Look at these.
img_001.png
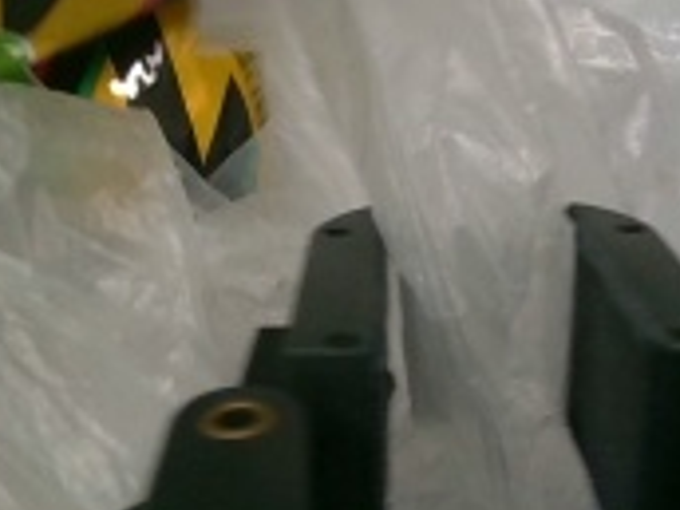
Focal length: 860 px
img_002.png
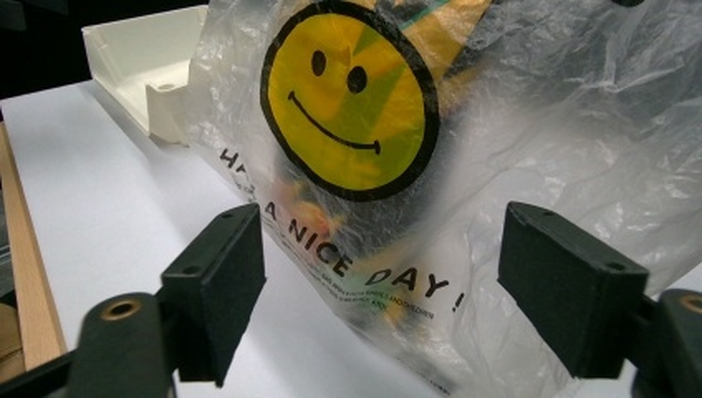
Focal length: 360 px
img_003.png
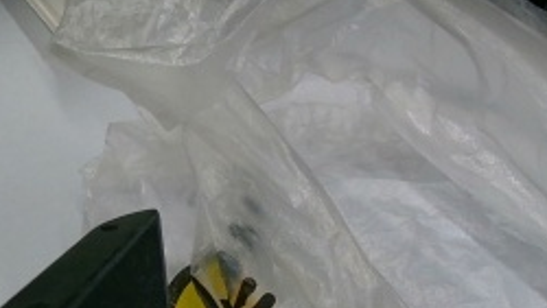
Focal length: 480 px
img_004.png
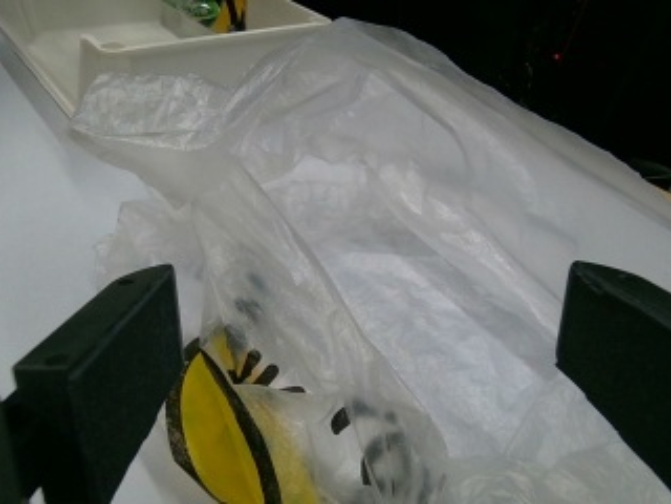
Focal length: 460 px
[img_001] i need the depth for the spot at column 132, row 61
5.1in.
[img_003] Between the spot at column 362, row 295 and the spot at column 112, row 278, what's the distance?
3.7in.
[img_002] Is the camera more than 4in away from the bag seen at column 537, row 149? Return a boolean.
True
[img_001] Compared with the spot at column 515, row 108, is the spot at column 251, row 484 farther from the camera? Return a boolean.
False
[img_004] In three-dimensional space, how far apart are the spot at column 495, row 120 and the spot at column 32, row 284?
9.8in.
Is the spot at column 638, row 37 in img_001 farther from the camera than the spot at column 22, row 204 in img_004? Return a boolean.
False
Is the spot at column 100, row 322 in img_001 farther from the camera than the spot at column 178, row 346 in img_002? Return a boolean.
True
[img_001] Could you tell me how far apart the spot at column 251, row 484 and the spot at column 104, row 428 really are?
2.3in.
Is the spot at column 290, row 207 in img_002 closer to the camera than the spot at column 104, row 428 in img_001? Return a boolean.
False
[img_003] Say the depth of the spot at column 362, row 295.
5.8in.
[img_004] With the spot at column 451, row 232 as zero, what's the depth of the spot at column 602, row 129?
52.6in.
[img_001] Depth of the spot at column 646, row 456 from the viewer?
2.8in.
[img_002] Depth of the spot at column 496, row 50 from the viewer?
5.4in.
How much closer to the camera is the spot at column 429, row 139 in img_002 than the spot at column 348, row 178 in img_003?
4.9in.
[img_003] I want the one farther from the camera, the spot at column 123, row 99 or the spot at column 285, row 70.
The spot at column 123, row 99.
